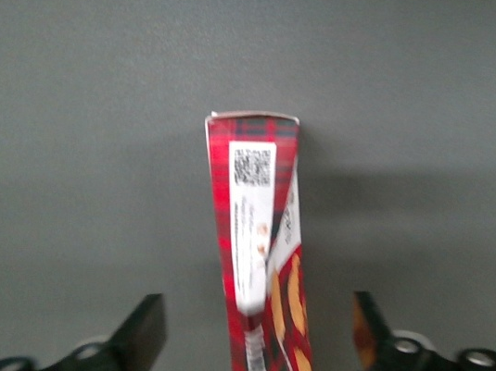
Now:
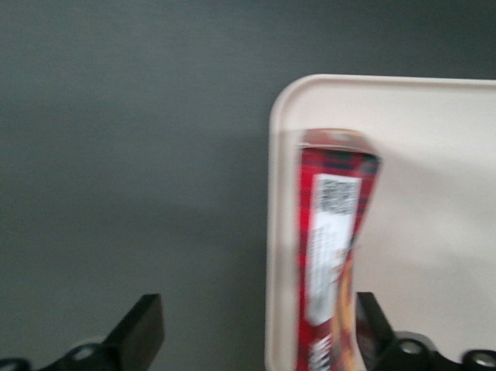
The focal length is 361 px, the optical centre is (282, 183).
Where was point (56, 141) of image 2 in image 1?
[386, 155]
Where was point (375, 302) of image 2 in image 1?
on the gripper
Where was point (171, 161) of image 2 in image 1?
out of view
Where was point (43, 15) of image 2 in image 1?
[372, 19]
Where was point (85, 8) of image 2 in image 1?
[420, 4]
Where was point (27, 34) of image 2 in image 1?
[354, 43]
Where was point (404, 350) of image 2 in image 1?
on the gripper
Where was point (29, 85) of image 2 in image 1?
[356, 98]
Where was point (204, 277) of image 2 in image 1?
out of view
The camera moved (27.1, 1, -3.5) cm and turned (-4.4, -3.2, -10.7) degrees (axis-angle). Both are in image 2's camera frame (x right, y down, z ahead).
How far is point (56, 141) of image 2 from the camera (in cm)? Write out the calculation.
Match in image 1: (386, 155)
Lens distortion: small
With the camera's turn undone = (386, 155) rotated by (4.4, 3.2, 10.7) degrees = (415, 149)
Parallax in x = 415 - 56 = 359 px
Pixels from centre = 415 - 282 = 133 px
Depth = (focal length · move right - pixels from centre · move ahead) / parallax = (361 · 27.1 - 133 · (-3.5)) / 359 = (9783.1 - (-465.5)) / 359 = 10248.6 / 359 = 28.5 cm
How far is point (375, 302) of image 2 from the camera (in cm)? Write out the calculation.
Match in image 1: it moves with the camera, so can't triangulate
Estimated depth ≈ 13.8 cm
